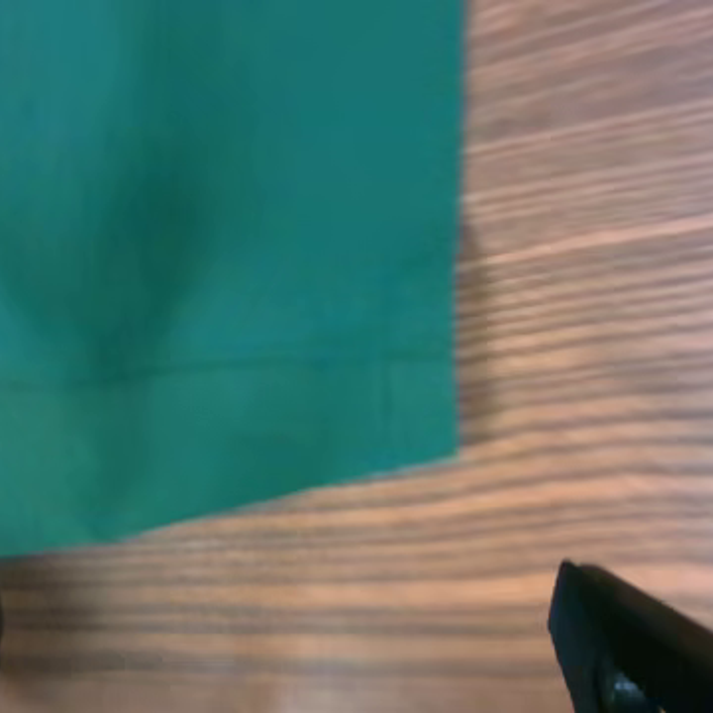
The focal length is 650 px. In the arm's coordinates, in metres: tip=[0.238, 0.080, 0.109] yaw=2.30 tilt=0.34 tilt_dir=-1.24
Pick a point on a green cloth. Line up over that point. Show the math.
Green cloth: at (62, 224)
Spot straight below the gripper: (409, 363)
Error right in the image ≈ -0.119 m
Error up in the image ≈ 0.039 m
Image right, in the arm's axes = (cos(yaw), sin(yaw)) = (cos(2.30), sin(2.30)) = (-0.666, 0.746)
Image up, in the arm's axes = (-sin(yaw), cos(yaw)) = (-0.746, -0.666)
Move = error right * image right + error up * image up = -0.119 * (-0.666, 0.746) + 0.039 * (-0.746, -0.666) = (0.050, -0.115) m
New position = tip + move = (0.238, 0.080) + (0.050, -0.115) = (0.288, -0.035) m
Length of the move = sqrt(0.050^2 + (-0.115)^2) = 0.125 m
Already lined up (within 0.02 m)? 0.125 >= 0.02, so no
